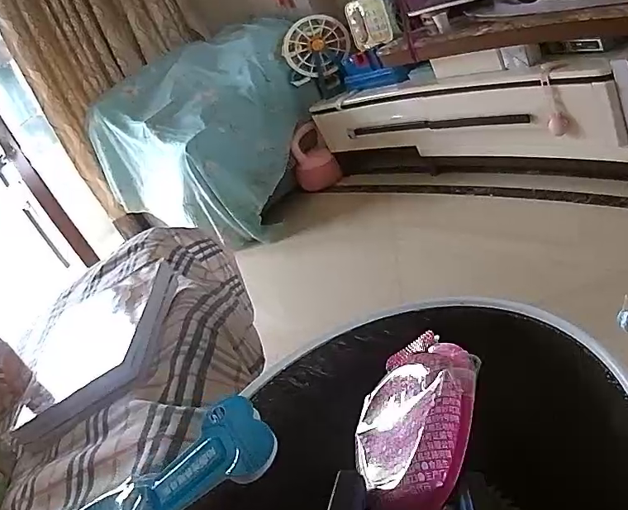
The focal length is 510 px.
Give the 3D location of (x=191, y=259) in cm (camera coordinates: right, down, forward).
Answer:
(-15.0, 0.2, 61.1)

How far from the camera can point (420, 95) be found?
4.768 ft

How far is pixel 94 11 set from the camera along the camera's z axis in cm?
232.2

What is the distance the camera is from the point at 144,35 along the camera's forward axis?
252.8cm

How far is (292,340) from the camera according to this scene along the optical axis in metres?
1.266

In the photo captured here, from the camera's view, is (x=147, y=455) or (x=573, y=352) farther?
(x=147, y=455)

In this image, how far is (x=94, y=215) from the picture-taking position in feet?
8.567

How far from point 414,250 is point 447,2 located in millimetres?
778

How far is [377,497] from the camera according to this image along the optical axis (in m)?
0.107

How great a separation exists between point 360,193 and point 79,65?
66.55 inches

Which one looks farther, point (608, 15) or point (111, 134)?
point (111, 134)

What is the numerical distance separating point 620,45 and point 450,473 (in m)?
1.269

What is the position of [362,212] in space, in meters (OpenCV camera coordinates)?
(0.157, -0.140, 1.683)

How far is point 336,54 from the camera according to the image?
5.930ft

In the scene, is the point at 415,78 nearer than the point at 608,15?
No

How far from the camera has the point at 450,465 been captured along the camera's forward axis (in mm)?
107

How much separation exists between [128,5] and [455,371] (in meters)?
2.922

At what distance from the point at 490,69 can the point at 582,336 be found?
129.1 cm

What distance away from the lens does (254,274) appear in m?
1.703

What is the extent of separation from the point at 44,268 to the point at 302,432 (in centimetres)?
400.0

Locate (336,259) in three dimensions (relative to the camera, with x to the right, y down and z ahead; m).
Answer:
(0.067, 0.015, 1.506)

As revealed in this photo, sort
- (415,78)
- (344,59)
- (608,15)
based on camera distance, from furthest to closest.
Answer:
(344,59) > (415,78) > (608,15)

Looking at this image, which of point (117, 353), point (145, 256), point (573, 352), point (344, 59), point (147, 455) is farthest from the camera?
point (344, 59)
